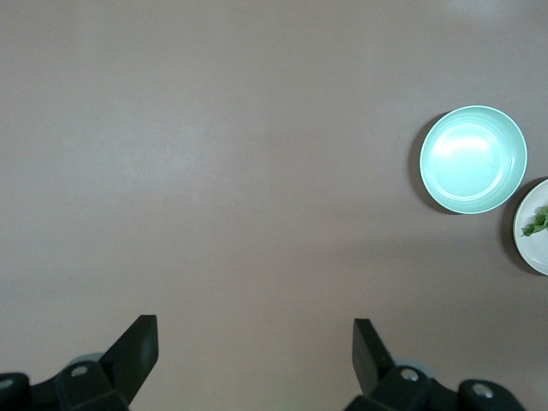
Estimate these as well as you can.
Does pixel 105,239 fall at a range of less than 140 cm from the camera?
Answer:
yes
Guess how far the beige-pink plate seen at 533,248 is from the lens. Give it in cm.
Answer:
64.4 cm
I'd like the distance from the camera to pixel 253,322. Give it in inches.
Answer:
26.3 in
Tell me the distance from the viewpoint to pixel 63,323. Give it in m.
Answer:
0.671 m
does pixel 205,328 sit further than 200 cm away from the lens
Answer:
no
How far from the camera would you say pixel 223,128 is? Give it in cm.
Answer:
62.9 cm
